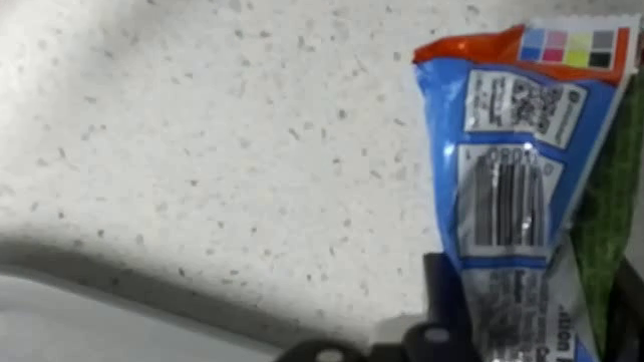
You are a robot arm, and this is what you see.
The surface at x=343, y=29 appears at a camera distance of 200 millimeters.
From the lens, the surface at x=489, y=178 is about 142 millimeters away.
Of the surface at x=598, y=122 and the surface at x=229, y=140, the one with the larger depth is the surface at x=229, y=140.
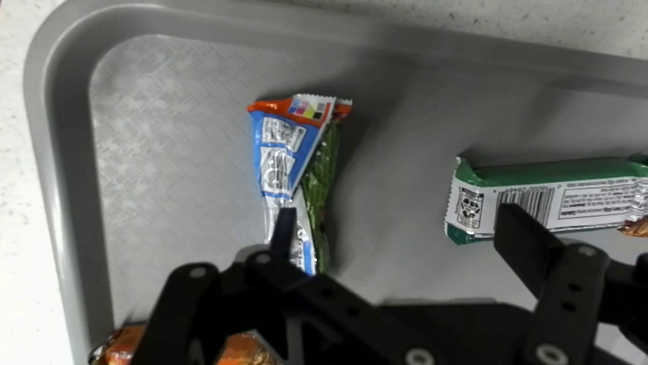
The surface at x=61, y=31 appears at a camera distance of 155 millimeters.
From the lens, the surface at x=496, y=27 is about 189 millimeters away.
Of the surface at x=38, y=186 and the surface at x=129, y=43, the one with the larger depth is the surface at x=38, y=186.
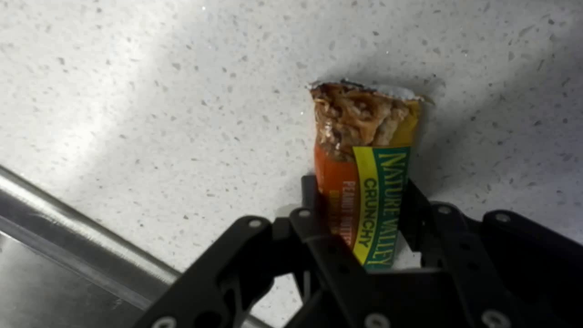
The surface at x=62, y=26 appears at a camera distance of 145 millimeters.
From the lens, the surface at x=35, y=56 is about 151 millimeters away.
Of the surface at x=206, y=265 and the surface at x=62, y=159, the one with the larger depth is the surface at x=62, y=159.
